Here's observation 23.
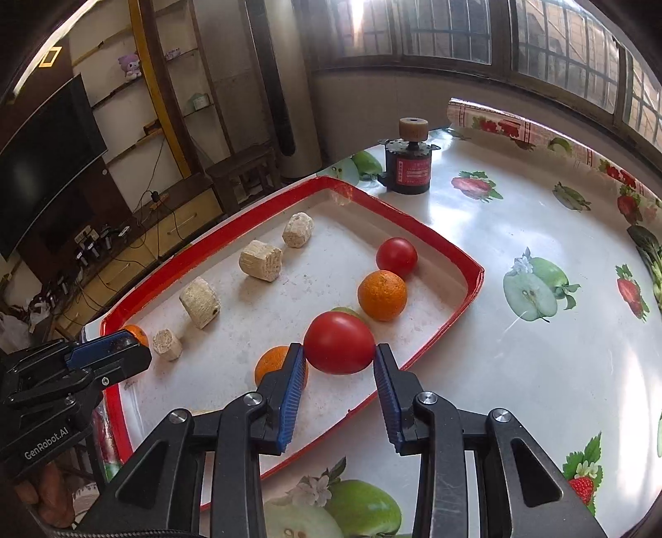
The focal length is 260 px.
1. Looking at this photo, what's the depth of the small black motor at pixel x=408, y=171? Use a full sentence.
Seen from the camera, the small black motor at pixel x=408, y=171 lies at a depth of 10.6 inches.
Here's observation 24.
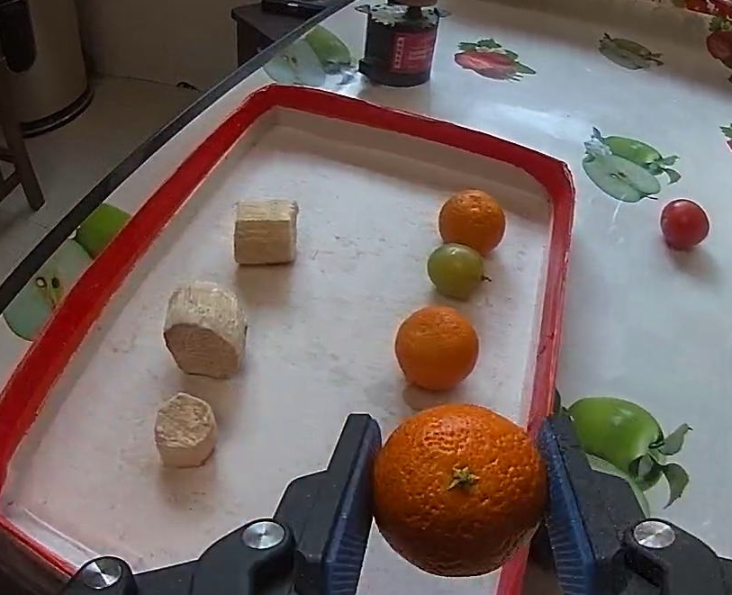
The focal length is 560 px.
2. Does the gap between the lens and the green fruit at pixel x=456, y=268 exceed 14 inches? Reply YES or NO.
NO
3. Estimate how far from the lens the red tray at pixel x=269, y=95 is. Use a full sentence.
Seen from the camera, the red tray at pixel x=269, y=95 lies at a depth of 13.6 inches.
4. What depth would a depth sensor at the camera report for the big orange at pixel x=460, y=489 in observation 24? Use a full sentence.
The camera is separated from the big orange at pixel x=460, y=489 in observation 24 by 3.7 inches.
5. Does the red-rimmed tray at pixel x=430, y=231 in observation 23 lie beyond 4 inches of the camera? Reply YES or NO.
YES
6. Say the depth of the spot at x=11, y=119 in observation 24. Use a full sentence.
The distance between the lens and the spot at x=11, y=119 in observation 24 is 48.5 inches.
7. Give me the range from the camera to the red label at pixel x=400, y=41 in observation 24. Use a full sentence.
The red label at pixel x=400, y=41 in observation 24 lies at roughly 15.6 inches from the camera.
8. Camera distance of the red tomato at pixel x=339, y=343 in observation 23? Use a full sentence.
The distance between the camera and the red tomato at pixel x=339, y=343 in observation 23 comes out to 4.4 inches.
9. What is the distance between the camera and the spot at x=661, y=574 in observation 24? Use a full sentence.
The spot at x=661, y=574 in observation 24 is at a depth of 2.5 inches.
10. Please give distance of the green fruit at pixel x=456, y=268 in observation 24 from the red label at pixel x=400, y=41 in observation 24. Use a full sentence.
The distance from the green fruit at pixel x=456, y=268 in observation 24 to the red label at pixel x=400, y=41 in observation 24 is 9.0 inches.
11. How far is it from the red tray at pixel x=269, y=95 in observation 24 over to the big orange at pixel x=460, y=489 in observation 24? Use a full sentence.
Measured point to point, the red tray at pixel x=269, y=95 in observation 24 and the big orange at pixel x=460, y=489 in observation 24 are 12.3 inches apart.
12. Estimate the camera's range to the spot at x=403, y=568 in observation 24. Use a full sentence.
As far as I can tell, the spot at x=403, y=568 in observation 24 is 7.4 inches from the camera.
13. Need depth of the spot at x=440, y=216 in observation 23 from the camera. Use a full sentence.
The spot at x=440, y=216 in observation 23 has a depth from the camera of 10.2 inches.
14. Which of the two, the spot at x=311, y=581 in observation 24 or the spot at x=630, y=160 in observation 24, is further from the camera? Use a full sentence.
Of the spot at x=311, y=581 in observation 24 and the spot at x=630, y=160 in observation 24, the one sitting further away is the spot at x=630, y=160 in observation 24.
